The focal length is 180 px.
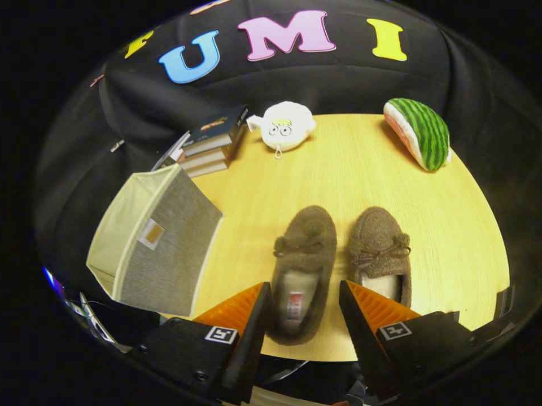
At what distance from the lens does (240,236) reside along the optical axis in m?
0.358

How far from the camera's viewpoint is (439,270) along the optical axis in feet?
0.601

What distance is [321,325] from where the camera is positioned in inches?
8.11

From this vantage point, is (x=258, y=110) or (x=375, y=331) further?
(x=258, y=110)

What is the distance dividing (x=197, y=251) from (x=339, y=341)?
30.0 cm

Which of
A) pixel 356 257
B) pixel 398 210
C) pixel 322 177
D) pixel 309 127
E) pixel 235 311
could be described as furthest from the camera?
pixel 309 127

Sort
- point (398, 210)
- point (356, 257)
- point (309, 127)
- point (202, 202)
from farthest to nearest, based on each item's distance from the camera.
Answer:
point (309, 127) → point (202, 202) → point (398, 210) → point (356, 257)

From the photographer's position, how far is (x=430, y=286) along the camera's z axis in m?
0.174

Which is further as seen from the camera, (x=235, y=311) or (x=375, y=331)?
(x=235, y=311)

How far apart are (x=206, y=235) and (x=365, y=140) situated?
1.639ft

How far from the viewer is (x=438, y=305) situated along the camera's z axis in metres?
0.146

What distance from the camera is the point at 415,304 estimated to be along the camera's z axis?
6.57 inches

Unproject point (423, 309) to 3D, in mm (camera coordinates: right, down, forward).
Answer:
(212, 182, 155)

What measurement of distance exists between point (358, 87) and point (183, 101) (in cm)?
80.6

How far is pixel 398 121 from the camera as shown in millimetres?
332

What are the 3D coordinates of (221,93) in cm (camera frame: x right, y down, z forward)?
(-25.1, -56.1, 68.2)

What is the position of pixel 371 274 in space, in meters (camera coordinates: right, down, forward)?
(0.119, 0.100, 0.185)

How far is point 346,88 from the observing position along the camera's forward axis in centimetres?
59.6

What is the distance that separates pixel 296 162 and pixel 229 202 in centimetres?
20.4

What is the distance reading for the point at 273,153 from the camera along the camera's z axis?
523 mm

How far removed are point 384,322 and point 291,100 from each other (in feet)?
2.817

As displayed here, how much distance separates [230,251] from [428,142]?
0.503 metres

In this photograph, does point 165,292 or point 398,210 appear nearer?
point 165,292
